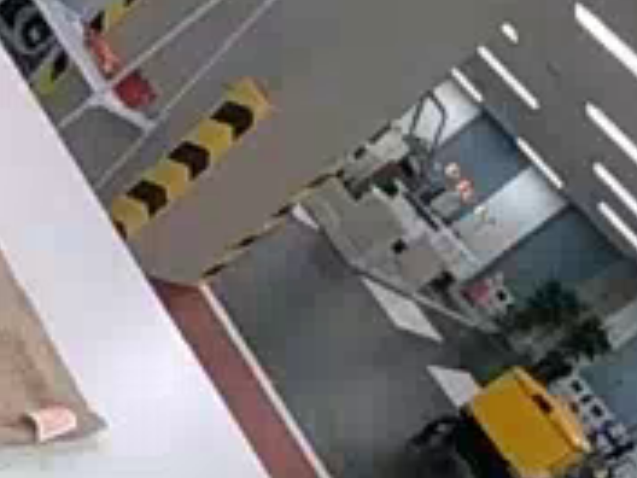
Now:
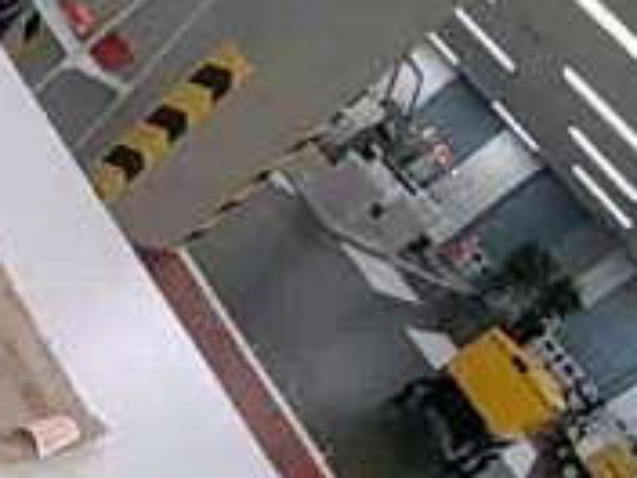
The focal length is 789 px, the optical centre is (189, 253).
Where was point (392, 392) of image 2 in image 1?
[414, 431]
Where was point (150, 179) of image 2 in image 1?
[171, 213]
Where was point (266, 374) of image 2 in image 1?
[284, 409]
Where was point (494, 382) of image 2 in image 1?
[516, 421]
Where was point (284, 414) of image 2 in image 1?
[302, 449]
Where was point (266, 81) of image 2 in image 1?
[286, 119]
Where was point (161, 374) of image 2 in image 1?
[171, 397]
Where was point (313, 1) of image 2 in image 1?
[332, 42]
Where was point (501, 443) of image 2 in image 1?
out of view
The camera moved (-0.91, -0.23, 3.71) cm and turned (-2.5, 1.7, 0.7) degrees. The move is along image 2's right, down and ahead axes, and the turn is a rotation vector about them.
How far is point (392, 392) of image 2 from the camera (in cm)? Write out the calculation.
Match in image 1: (414, 431)
Lens distortion: small
Without the rotation = (414, 431) rotated by (2.5, -1.7, -0.7) degrees = (389, 391)
Disparity in x = 389 - 392 = -3 px, too small to triangulate
Estimated depth ≈ 478.2 cm
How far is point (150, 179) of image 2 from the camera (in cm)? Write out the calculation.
Match in image 1: (171, 213)
Lens distortion: small
Without the rotation = (171, 213) rotated by (2.5, -1.7, -0.7) degrees = (147, 179)
Disparity in x = 147 - 150 = -3 px, too small to triangulate
Estimated depth ≈ 266.1 cm
